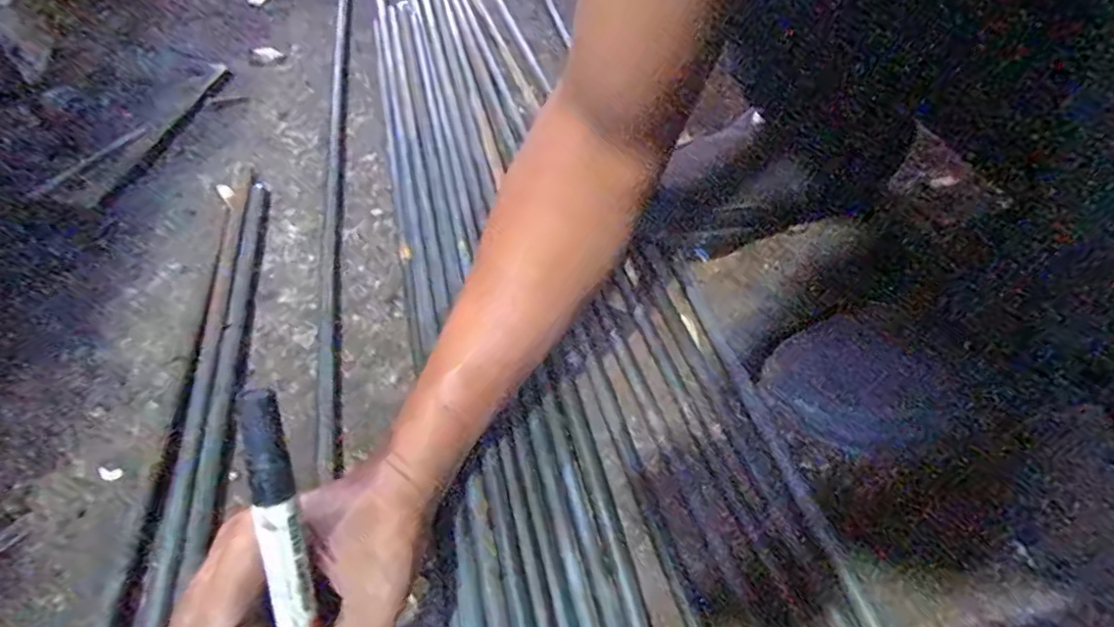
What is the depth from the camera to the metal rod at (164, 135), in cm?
52.1
